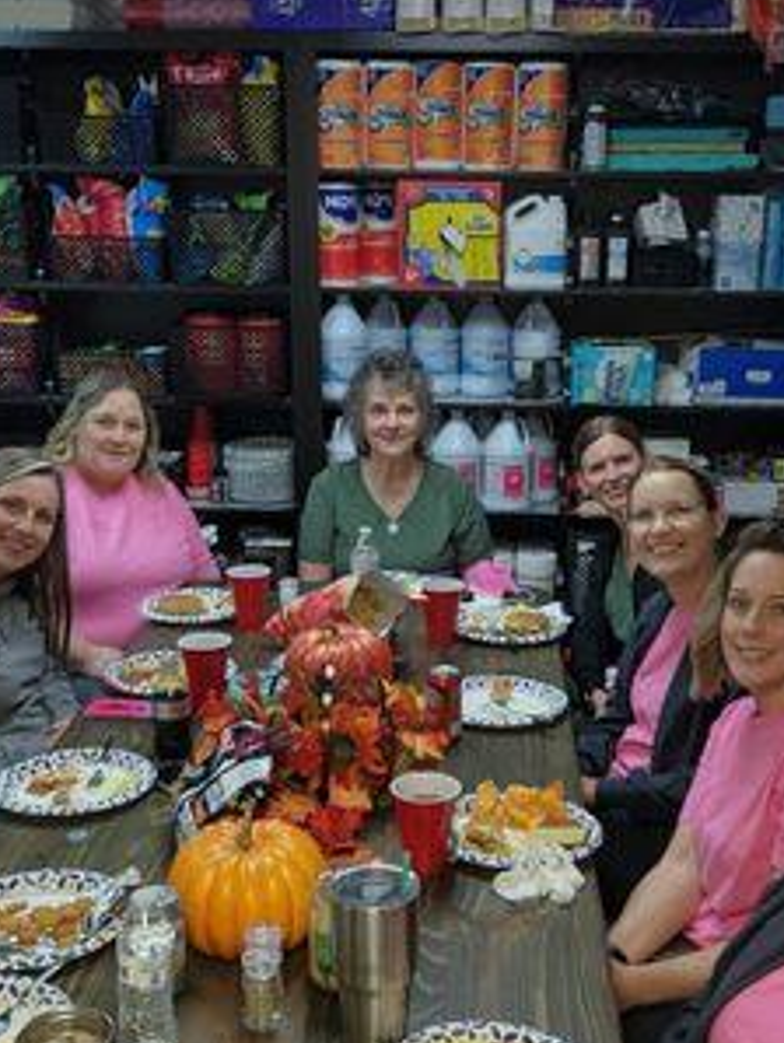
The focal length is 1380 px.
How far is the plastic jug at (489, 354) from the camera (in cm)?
440.6
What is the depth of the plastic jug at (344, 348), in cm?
443.0
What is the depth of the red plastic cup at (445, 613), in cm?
290.8
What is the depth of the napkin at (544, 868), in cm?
182.9
